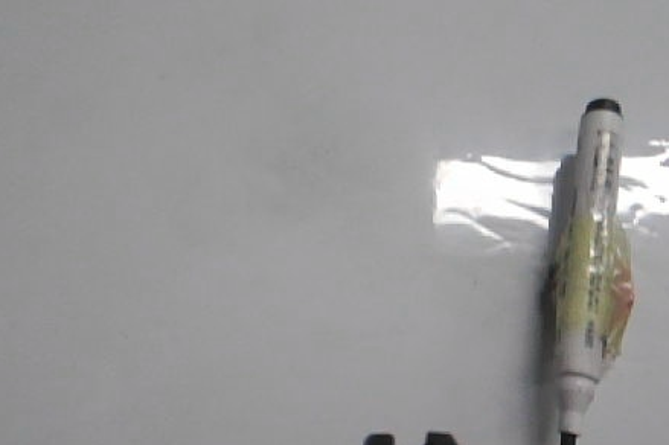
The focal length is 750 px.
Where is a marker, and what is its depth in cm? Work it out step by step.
Pixel: (588, 250)
Edge pixels: (553, 279), (629, 277)
Span in the image = sqrt((629 - 553)^2 + (279 - 277)^2) = 76 px
Real span: about 2.6 cm
Distance = focal length * real span / span in the image = 750 * 2.6 / 76 = 25.7 cm
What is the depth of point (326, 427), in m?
0.26
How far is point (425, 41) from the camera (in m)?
0.31
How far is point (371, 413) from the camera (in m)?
0.26
